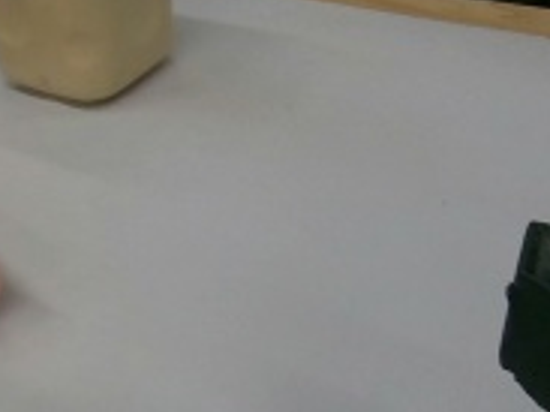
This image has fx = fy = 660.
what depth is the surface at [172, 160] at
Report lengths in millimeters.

approximately 299 millimeters

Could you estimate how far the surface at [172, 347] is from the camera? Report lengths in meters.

approximately 0.213 meters

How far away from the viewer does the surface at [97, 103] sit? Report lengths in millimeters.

approximately 340 millimeters

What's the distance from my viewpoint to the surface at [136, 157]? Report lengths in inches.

approximately 11.8 inches

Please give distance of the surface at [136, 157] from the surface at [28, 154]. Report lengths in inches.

approximately 2.1 inches

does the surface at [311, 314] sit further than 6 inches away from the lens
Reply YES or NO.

YES

